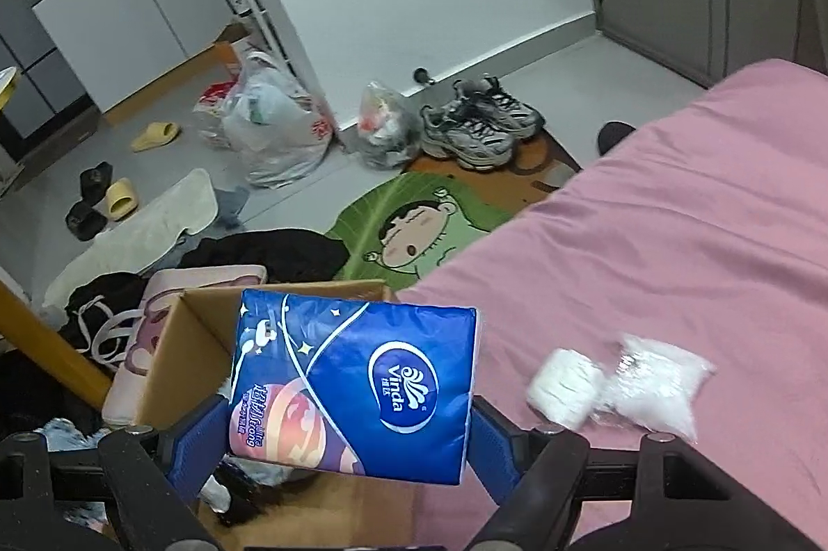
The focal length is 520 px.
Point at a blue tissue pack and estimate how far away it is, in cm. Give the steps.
Location: (355, 385)
Edges: (231, 375), (472, 398)
Span in the image = sqrt((472 - 231)^2 + (398 - 375)^2) = 242 px
Actual span: about 6.3 cm
Distance = focal length * actual span / span in the image = 520 * 6.3 / 242 = 13.5 cm
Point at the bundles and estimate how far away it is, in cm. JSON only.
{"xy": [616, 385], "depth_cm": 28.1}
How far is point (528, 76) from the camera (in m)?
1.303
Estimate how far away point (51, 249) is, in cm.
161.9
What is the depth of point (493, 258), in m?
0.402
